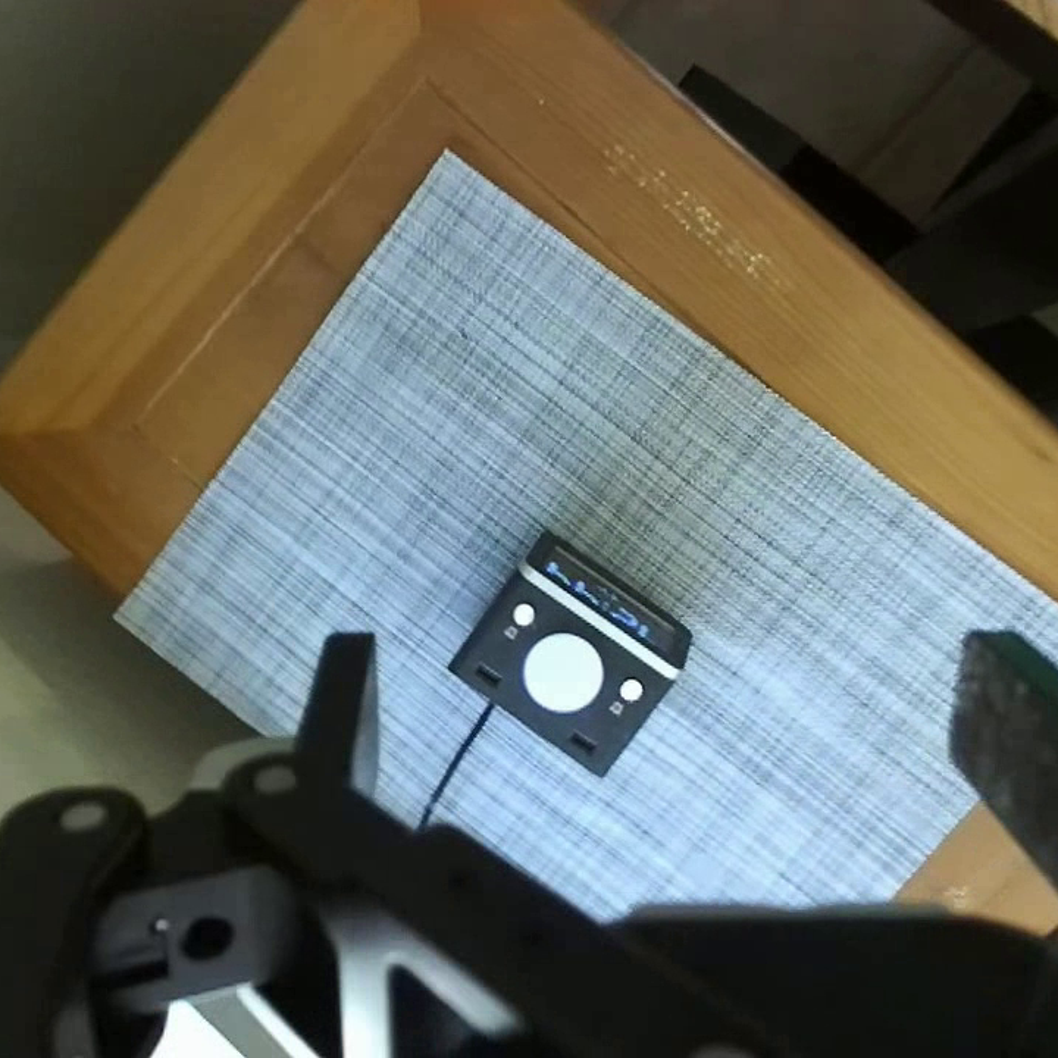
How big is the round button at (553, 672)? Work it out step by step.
True size ≈ 3.9 cm
Edge pixels: (523, 672), (603, 672)
Apparent size = 603 - 523 = 80 px
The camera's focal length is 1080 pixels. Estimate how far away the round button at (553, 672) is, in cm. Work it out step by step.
Distance = focal length * true size / apparent size = 1080 * 3.9 / 80 = 52.6 cm
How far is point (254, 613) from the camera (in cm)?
62.5
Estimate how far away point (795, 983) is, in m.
0.088
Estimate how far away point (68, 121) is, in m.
0.915
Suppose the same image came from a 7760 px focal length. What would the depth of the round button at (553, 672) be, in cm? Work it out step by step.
Distance = focal length * true size / apparent size = 7760 * 3.9 / 80 = 378.3 cm
